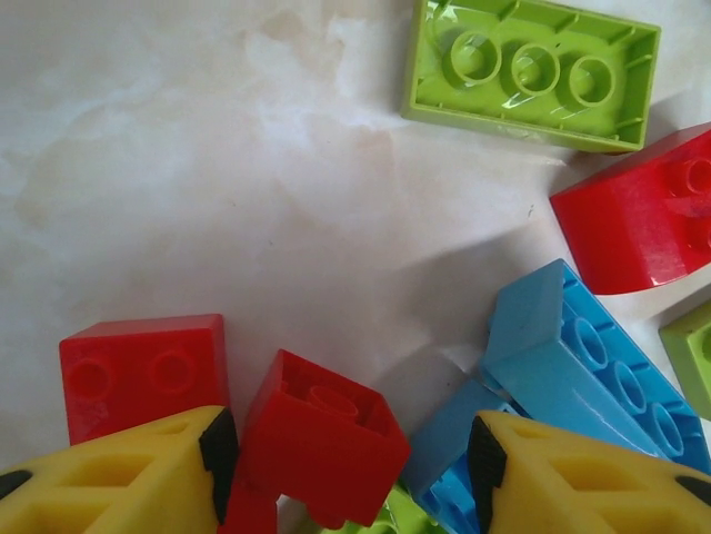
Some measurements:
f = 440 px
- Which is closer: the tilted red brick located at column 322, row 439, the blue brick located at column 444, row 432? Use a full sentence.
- Comparing the tilted red brick located at column 322, row 439 and the blue brick located at column 444, row 432, the smaller distance from the camera belongs to the tilted red brick.
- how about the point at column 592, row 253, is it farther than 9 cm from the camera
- yes
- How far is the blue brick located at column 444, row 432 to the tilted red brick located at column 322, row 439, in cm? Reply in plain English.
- Straight-line distance, the blue brick located at column 444, row 432 to the tilted red brick located at column 322, row 439: 3.9 cm.
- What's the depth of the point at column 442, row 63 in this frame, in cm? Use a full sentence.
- The point at column 442, row 63 appears at a camera distance of 11.0 cm.
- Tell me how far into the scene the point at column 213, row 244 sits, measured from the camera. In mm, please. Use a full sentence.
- The estimated depth of the point at column 213, row 244 from the camera is 112 mm.
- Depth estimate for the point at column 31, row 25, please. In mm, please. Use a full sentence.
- In this image, the depth of the point at column 31, row 25 is roughly 103 mm.
